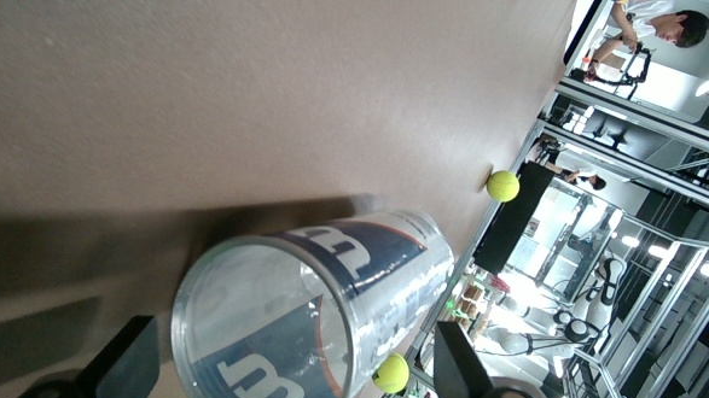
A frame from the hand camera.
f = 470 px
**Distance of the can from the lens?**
It's 0.207 m away.

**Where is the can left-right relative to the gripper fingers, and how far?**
Looks like 0.006 m to the left.

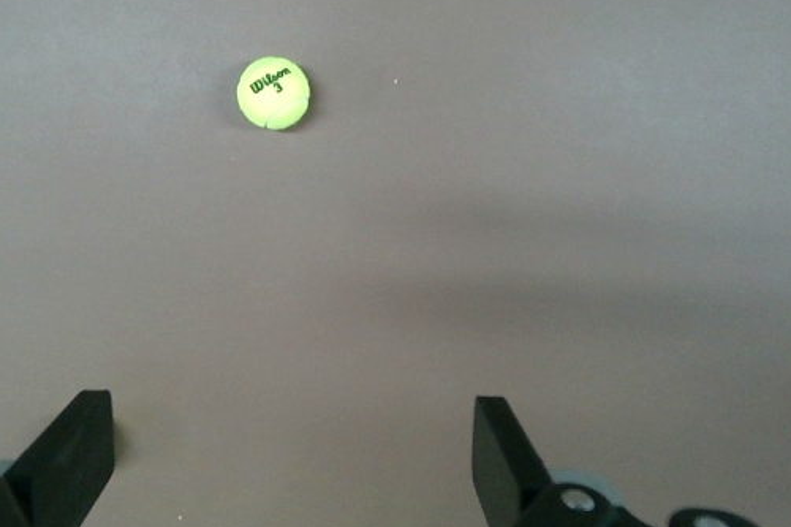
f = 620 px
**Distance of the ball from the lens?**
It's 0.566 m away.

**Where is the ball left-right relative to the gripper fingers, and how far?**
Looks like 0.045 m to the left.

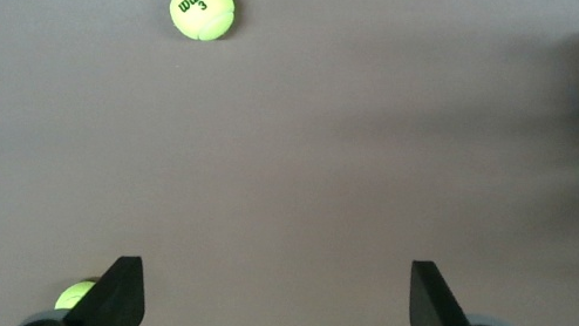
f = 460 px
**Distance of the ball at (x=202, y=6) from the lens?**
It's 0.476 m away.

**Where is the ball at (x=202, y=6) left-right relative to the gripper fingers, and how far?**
Looks like 0.099 m to the left.

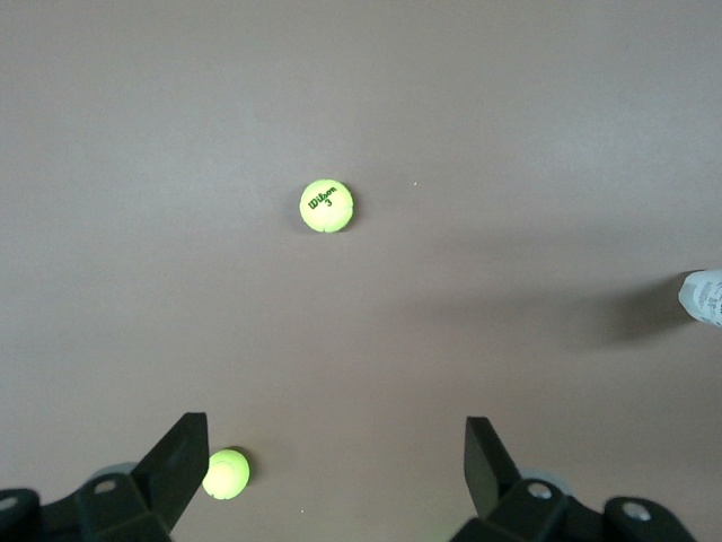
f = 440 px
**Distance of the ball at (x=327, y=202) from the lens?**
It's 0.549 m away.

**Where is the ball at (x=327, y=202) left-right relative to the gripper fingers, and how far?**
Looks like 0.037 m to the left.

